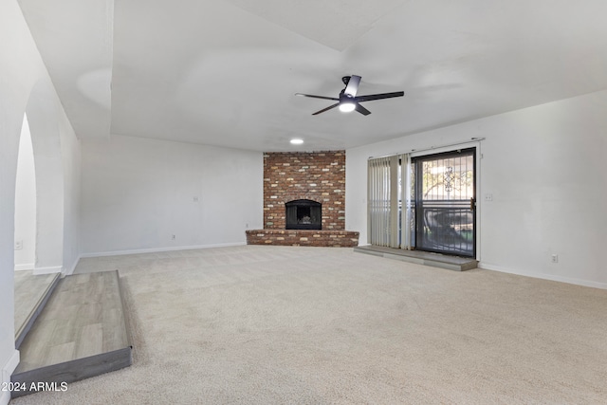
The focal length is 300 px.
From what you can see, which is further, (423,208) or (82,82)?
(423,208)

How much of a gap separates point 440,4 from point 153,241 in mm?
6489

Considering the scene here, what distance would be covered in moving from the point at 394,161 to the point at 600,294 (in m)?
3.82

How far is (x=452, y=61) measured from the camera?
2.95 meters

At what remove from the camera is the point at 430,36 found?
2502mm

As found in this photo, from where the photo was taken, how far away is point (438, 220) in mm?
5688

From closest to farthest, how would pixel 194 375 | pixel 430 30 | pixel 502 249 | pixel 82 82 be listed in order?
pixel 194 375, pixel 430 30, pixel 82 82, pixel 502 249

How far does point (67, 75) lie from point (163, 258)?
142 inches

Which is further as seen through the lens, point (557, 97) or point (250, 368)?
point (557, 97)

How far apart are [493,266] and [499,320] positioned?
2506 millimetres

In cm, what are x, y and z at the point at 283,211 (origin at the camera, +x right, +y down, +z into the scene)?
(-55, 26, 796)

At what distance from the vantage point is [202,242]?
7.05m

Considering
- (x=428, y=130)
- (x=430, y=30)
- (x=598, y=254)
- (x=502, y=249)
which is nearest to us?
(x=430, y=30)

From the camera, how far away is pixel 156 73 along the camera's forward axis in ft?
10.5

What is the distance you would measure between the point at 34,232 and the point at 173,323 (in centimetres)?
321

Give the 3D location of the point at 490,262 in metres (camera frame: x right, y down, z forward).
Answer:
(3.05, 0.97, 4.80)

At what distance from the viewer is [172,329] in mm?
2404

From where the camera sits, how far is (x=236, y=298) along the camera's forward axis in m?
3.22

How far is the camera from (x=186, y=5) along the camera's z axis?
83.3 inches

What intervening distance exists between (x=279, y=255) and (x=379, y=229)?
2.38 meters

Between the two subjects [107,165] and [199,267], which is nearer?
[199,267]

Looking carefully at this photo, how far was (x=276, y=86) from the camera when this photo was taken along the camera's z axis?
358 cm

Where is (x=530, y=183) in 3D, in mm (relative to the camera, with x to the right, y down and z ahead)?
(3371, -281, 4379)
